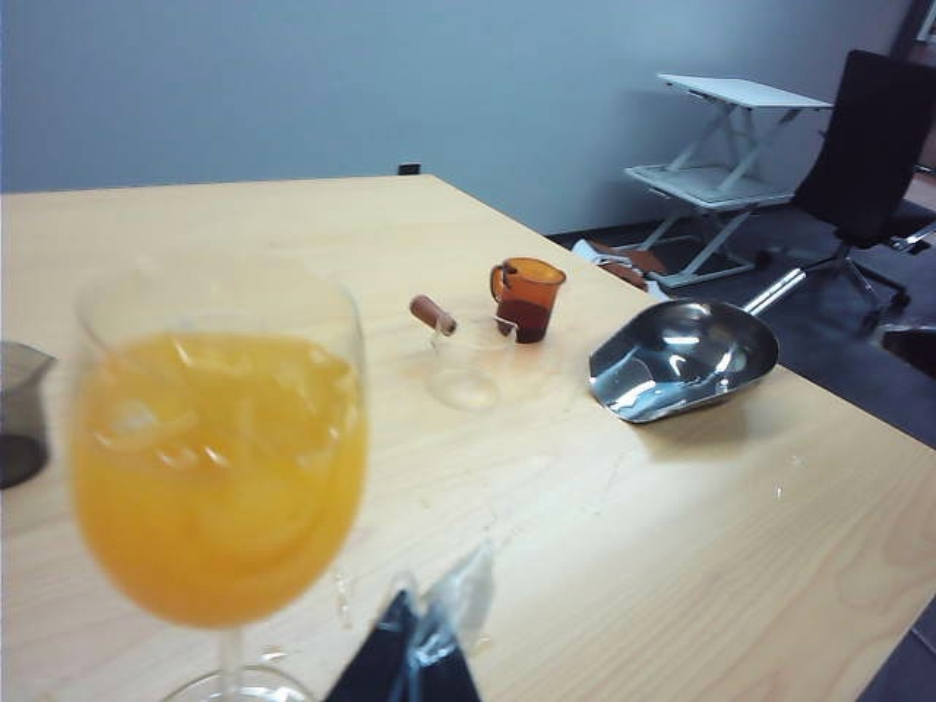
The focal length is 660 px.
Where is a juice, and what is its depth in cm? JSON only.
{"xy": [220, 445], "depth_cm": 15.9}
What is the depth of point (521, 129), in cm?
253.9
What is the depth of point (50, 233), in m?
0.62
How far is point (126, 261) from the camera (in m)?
0.60
